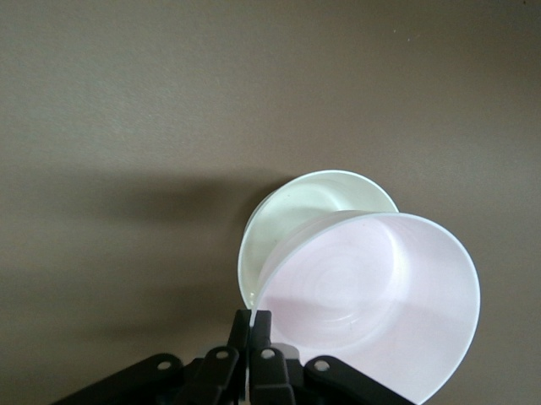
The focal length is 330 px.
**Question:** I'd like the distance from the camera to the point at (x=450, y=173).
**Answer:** Roughly 29.0 centimetres from the viewpoint.

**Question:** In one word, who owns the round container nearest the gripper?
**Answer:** Unknown

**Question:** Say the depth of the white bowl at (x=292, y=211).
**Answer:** It's about 24.4 centimetres away.

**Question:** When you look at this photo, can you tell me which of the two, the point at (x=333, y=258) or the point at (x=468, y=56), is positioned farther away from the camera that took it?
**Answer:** It's the point at (x=468, y=56).

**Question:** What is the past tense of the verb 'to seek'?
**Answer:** Sought

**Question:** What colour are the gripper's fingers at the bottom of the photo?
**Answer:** The gripper's fingers are black.

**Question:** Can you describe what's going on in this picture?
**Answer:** Two pale, round, open containers, like bowls or cups, are together on a plain brownish surface, one partly overlapping the other. A black gripper reaches in from the bottom edge, with its tips at the rim of the front container. Soft shadows fall on the surface to the left.

